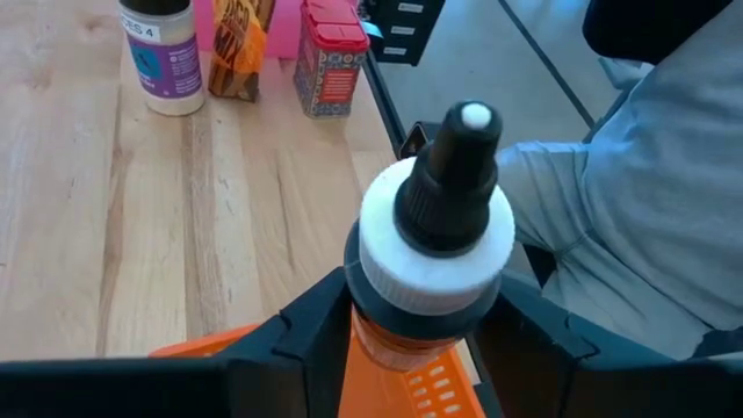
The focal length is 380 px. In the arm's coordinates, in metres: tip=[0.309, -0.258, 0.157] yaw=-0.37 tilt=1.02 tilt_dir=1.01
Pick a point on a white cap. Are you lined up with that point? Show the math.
White cap: pixel (427, 278)
Where the gripper would land if lowered straight down: (409, 278)
Offset right in the image ≈ -0.011 m (measured in the arm's xy plane; from this camera angle, the point appears right of the landing spot)
Offset up in the image ≈ -0.019 m
Image right, in the arm's axes = (cos(yaw), sin(yaw)) = (cos(-0.37), sin(-0.37)) = (0.932, -0.362)
Image up, in the arm's axes = (-sin(yaw), cos(yaw)) = (0.362, 0.932)
Move = offset right × image right + offset up × image up = -0.011 × (0.932, -0.362) + (-0.019) × (0.362, 0.932) = (-0.017, -0.014) m
Target = tip + move = (0.309, -0.258) + (-0.017, -0.014) = (0.292, -0.272) m
Distance to move = √((-0.017)² + (-0.014)²) = 0.022 m
Lined up (within 0.02 m)? 0.022 ≥ 0.02, so no
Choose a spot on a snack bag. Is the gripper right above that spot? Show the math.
Snack bag: pixel (238, 48)
Where the gripper would land if lowered straight down: (409, 278)
Offset right in the image ≈ -0.097 m
Offset up in the image ≈ 0.235 m
Image right, in the arm's axes = (cos(yaw), sin(yaw)) = (cos(-0.37), sin(-0.37)) = (0.932, -0.362)
Image up, in the arm's axes = (-sin(yaw), cos(yaw)) = (0.362, 0.932)
Move = offset right × image right + offset up × image up = -0.097 × (0.932, -0.362) + 0.235 × (0.362, 0.932) = (-0.005, 0.254) m
Target = tip + move = (0.309, -0.258) + (-0.005, 0.254) = (0.304, -0.004) m
Distance to move = √((-0.005)² + 0.254²) = 0.254 m
Lined up (within 0.02 m)? 0.254 ≥ 0.02, so no
